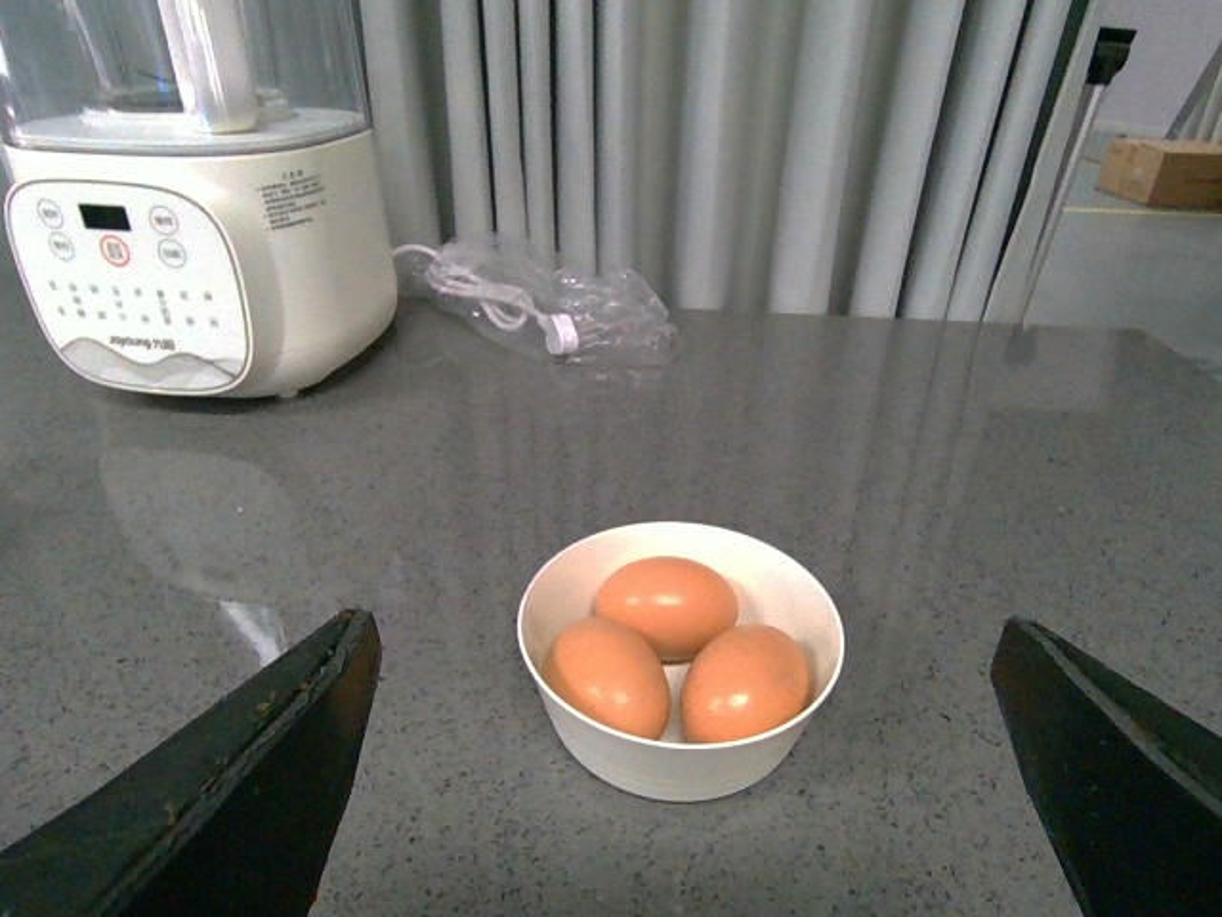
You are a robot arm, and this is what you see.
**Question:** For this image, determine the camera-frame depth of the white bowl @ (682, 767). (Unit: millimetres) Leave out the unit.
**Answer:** 244

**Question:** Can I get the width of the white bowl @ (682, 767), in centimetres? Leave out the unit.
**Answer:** 11.5

